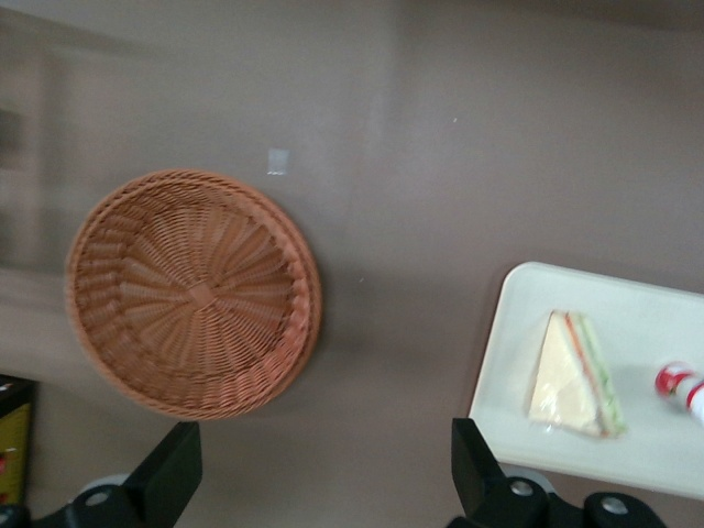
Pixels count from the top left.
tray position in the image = [528, 298]
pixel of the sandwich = [578, 377]
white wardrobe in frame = No
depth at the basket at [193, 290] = 526 mm
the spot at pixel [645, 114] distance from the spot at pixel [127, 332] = 684 mm
